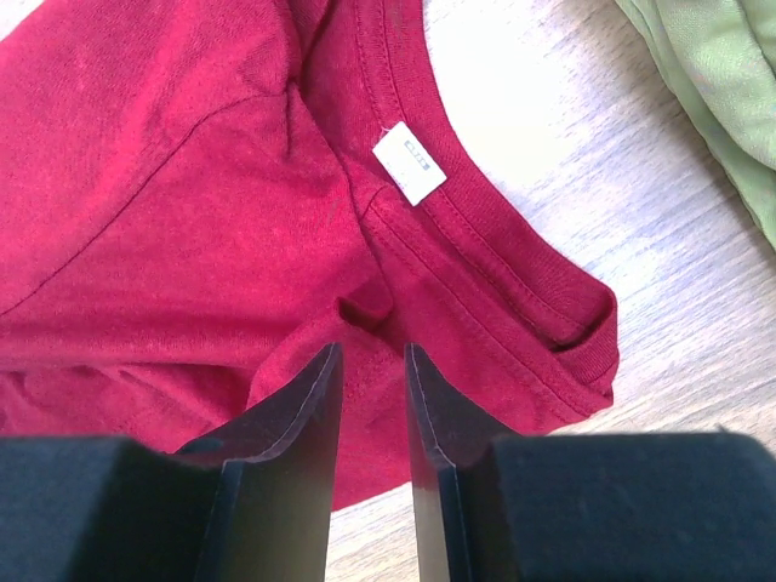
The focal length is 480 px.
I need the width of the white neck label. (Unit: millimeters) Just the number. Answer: 15
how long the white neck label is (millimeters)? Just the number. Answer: 26
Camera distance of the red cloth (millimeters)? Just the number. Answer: 182
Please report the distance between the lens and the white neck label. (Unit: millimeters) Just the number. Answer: 173
